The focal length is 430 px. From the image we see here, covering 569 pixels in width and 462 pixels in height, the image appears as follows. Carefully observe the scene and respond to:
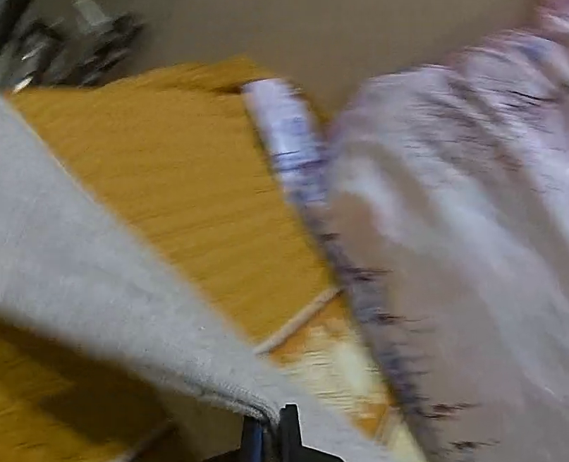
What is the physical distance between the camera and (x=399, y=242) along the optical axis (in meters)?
0.27

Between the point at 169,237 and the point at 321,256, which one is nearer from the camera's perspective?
the point at 169,237

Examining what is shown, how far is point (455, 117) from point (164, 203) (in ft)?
0.64

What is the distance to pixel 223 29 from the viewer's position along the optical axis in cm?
50.3

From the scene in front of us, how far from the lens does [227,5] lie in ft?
1.62

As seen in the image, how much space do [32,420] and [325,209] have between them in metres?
0.23

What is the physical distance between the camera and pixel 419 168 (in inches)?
10.65

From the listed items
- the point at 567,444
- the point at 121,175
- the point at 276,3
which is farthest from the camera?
the point at 276,3

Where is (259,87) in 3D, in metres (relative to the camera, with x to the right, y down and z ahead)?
(-0.018, -0.113, 0.325)

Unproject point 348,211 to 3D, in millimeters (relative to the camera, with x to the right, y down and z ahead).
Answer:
(43, -13, 291)

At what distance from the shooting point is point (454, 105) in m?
0.27

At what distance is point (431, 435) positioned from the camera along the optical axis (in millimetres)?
295

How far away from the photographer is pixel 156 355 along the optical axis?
113 millimetres

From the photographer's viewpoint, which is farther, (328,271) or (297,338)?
(328,271)

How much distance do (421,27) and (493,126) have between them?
21.2 cm

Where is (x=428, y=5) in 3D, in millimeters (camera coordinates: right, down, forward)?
(151, -248, 402)

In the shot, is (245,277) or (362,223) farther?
(362,223)

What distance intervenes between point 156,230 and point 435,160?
0.18 meters

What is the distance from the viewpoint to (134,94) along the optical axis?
0.23 meters

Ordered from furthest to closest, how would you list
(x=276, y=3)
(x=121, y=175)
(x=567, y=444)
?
(x=276, y=3) > (x=567, y=444) > (x=121, y=175)

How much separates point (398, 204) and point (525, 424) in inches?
7.08

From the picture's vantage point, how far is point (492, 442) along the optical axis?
26.5 cm
